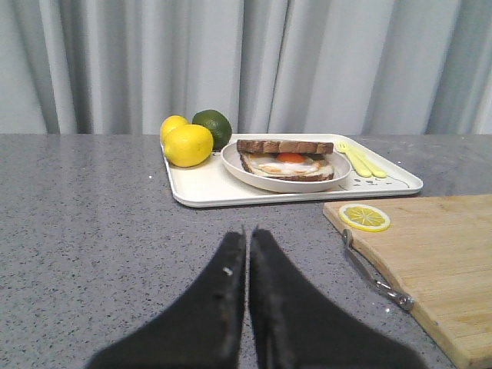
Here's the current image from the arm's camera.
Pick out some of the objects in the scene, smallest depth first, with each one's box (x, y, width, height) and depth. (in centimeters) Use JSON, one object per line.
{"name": "metal utensil", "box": [342, 229, 72, 82], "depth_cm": 32.9}
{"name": "wooden cutting board", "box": [324, 194, 168, 175], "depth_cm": 40.3}
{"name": "lemon slice", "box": [339, 204, 52, 28], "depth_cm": 44.8}
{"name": "white tray", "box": [165, 134, 258, 74], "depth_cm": 52.9}
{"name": "yellow lemon", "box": [164, 125, 50, 42], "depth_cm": 55.2}
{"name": "sandwich", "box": [237, 140, 97, 41], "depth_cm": 55.6}
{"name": "white plate", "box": [221, 142, 130, 51], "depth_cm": 60.2}
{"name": "yellow lemon", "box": [161, 115, 29, 29], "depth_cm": 62.3}
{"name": "metal utensil", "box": [334, 141, 38, 37], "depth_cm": 63.6}

